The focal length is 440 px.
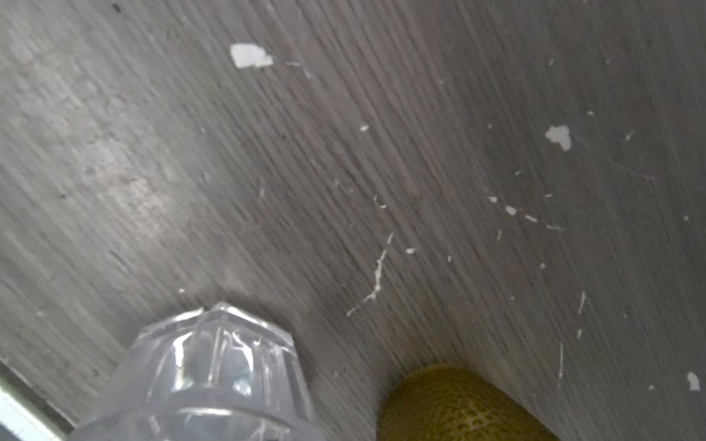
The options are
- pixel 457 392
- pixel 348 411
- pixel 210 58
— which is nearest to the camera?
pixel 210 58

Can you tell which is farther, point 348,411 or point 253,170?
point 348,411

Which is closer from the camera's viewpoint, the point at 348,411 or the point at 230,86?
the point at 230,86

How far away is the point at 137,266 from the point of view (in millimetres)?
138

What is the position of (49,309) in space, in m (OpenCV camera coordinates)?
(-0.095, 0.026, 0.136)

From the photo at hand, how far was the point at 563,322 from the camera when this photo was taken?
177 millimetres

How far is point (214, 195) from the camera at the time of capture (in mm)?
136

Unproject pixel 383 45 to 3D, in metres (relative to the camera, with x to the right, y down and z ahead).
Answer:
(0.009, -0.049, 0.133)

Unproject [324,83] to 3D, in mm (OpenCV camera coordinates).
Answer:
(-9, -39, 132)

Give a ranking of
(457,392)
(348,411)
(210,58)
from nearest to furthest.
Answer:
(210,58)
(457,392)
(348,411)

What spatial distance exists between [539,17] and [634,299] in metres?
0.115

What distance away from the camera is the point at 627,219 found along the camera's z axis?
16.8 cm

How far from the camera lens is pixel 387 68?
0.442 feet

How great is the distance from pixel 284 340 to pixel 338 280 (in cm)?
2.8

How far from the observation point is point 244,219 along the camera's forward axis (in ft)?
0.459

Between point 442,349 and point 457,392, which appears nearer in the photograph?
point 457,392

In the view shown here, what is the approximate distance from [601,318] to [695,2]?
11.2cm

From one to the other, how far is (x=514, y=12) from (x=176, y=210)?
120mm

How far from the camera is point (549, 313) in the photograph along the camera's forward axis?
174mm

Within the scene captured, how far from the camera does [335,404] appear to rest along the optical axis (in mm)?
167

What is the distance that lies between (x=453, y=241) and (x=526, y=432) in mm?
60

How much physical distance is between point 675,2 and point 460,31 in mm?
76

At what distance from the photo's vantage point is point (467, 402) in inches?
5.59
